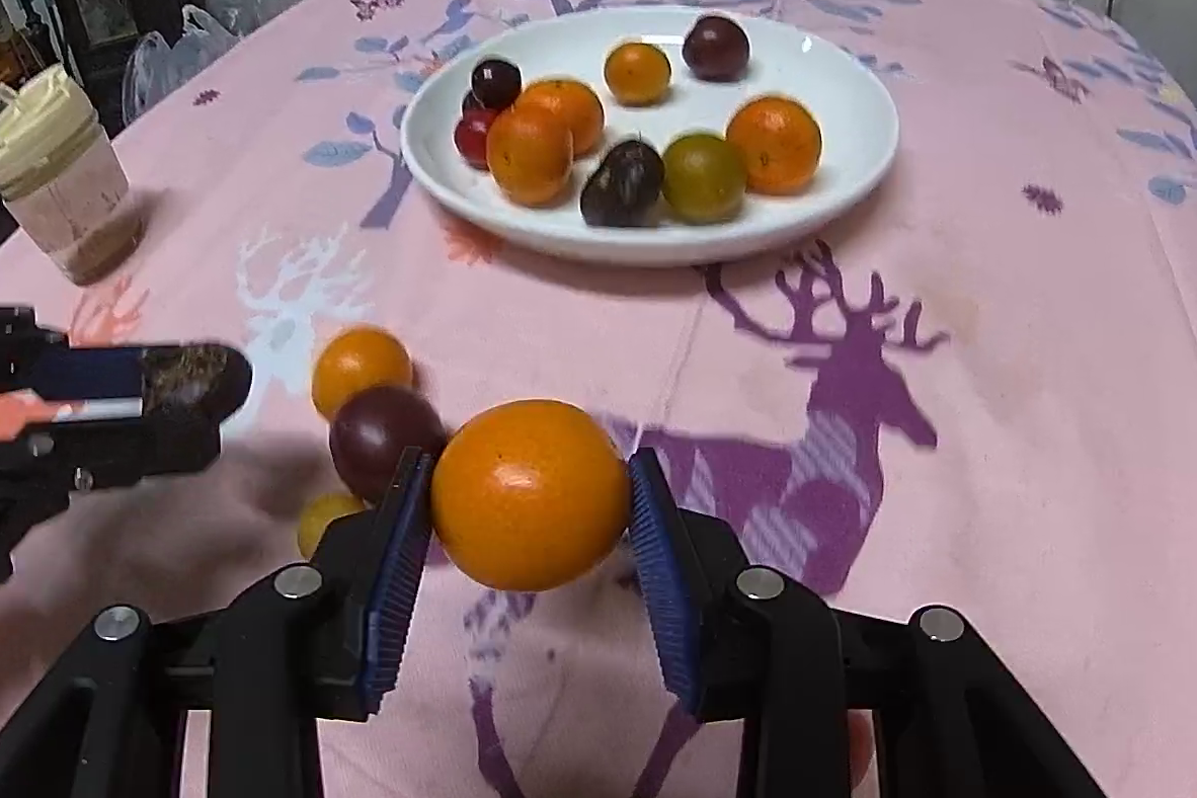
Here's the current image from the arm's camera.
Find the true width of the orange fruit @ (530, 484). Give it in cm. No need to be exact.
Somewhere near 4 cm.

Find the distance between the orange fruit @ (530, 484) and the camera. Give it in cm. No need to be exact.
10 cm, roughly.

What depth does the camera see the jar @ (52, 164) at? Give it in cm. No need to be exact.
The camera is 26 cm from the jar @ (52, 164).

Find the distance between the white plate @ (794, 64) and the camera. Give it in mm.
The depth is 328 mm.

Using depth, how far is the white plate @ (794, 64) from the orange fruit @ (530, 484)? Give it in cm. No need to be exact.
Around 32 cm, point to point.

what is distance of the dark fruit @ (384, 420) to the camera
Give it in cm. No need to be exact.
18 cm.

